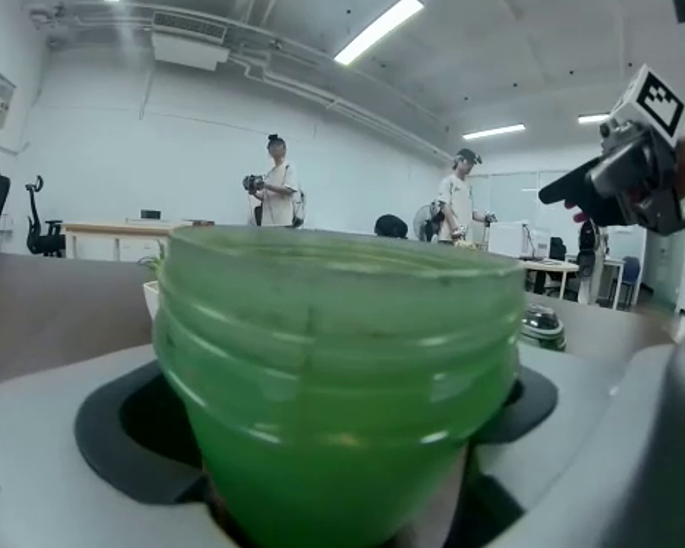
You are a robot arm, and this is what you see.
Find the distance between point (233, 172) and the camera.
That's 2.724 meters.

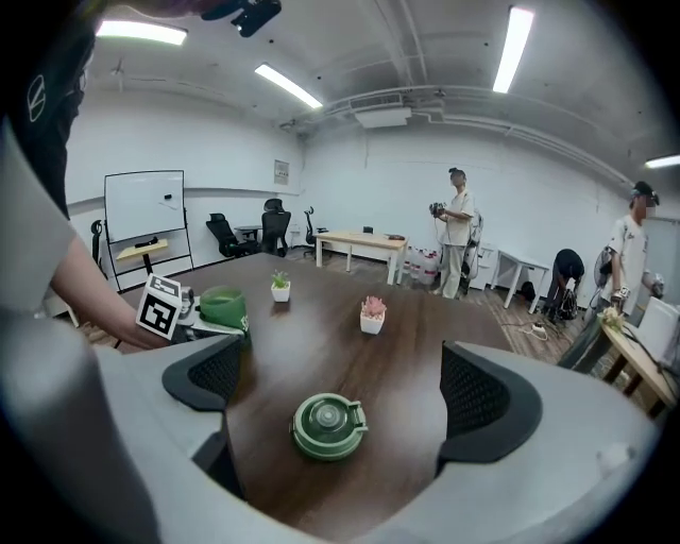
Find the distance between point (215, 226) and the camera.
That's 2.432 meters.

